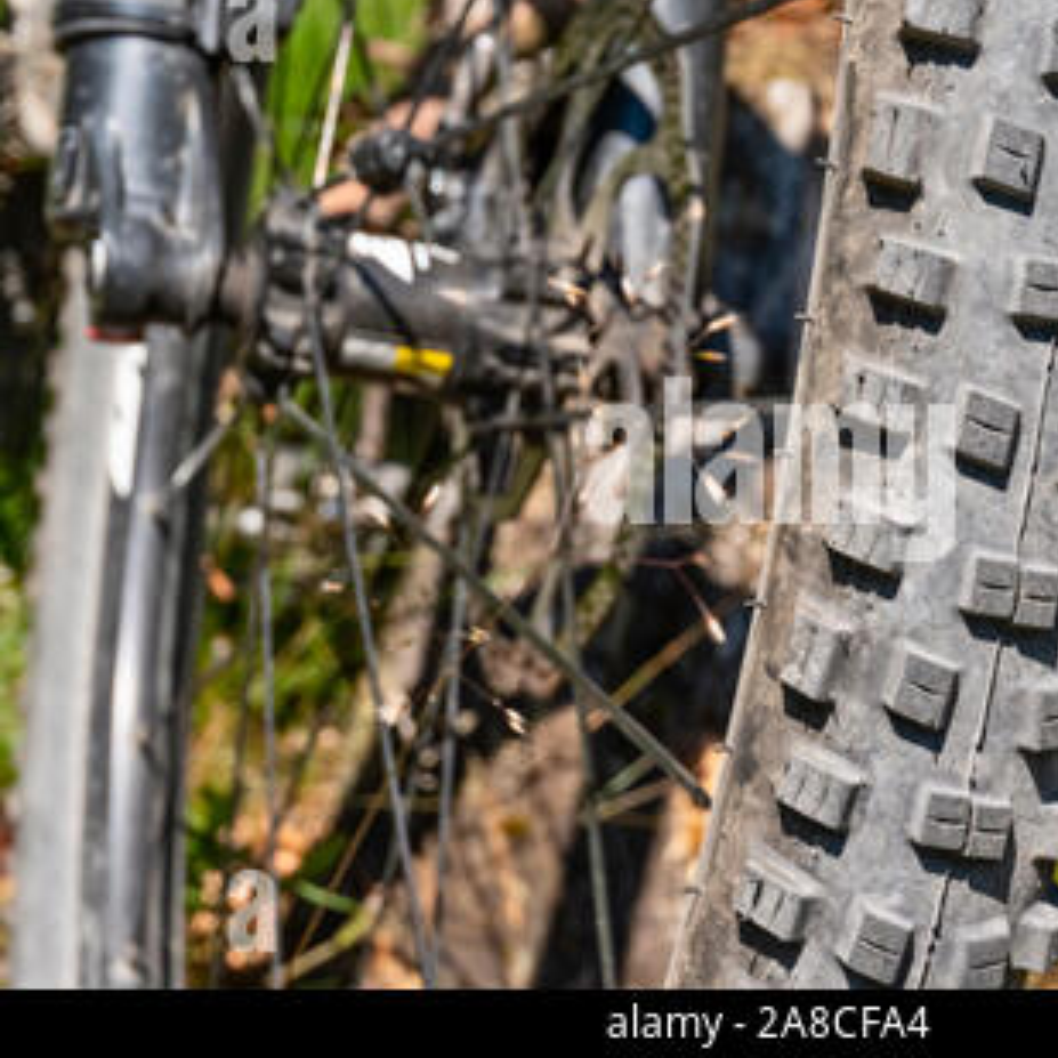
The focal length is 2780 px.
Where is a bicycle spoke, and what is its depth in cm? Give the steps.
Position in the image: (265, 645)
Edges: (265, 433), (272, 987)
Size in pixels = √((272 − 265)² + (987 − 433)²) = 554 px
Real size ≈ 12.5 cm
Depth = focal length × real size ÷ size in pixels = 2780 × 12.5 ÷ 554 = 62.7 cm
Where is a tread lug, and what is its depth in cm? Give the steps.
Position in the image: (813, 655)
Edges: (813, 611), (813, 700)
Size in pixels = 700 − 611 = 89 px
Real size ≈ 1.5 cm
Depth = focal length × real size ÷ size in pixels = 2780 × 1.5 ÷ 89 = 46.9 cm
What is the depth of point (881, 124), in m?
0.468
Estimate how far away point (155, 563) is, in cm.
67.8
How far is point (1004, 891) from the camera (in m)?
0.480
